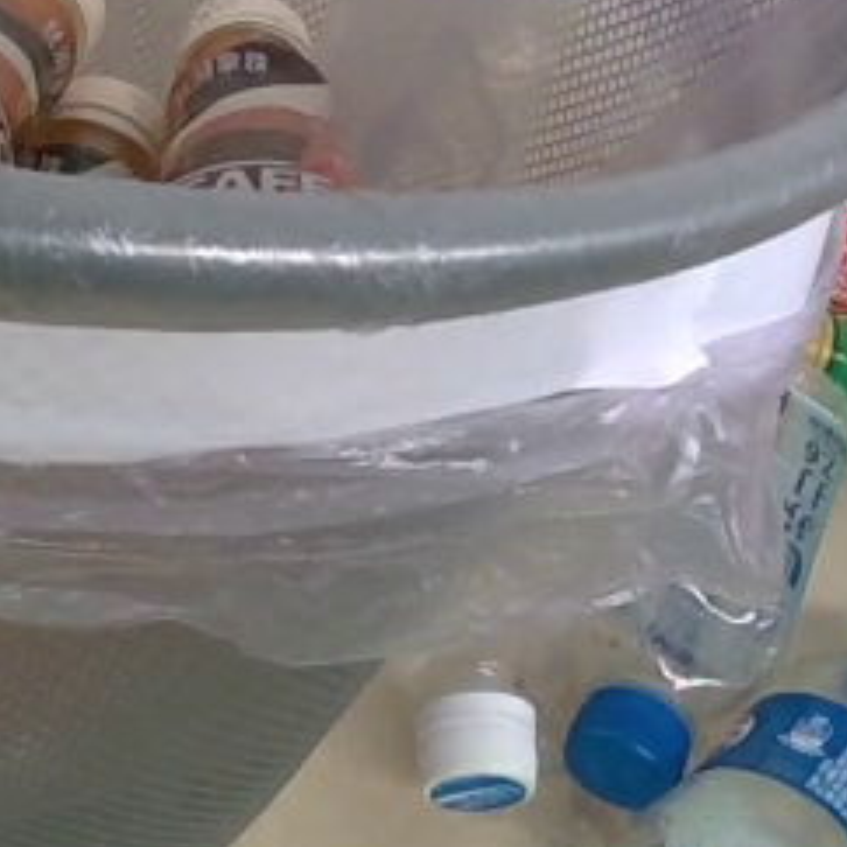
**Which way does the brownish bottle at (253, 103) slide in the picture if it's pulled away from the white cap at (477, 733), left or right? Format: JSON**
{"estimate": "left"}

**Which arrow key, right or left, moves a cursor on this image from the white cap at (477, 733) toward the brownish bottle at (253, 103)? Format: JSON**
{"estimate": "left"}

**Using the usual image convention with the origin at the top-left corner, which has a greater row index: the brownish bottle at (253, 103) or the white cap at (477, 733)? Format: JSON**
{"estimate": "the white cap"}

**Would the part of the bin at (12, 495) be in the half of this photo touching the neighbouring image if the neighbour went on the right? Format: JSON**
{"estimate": "no"}

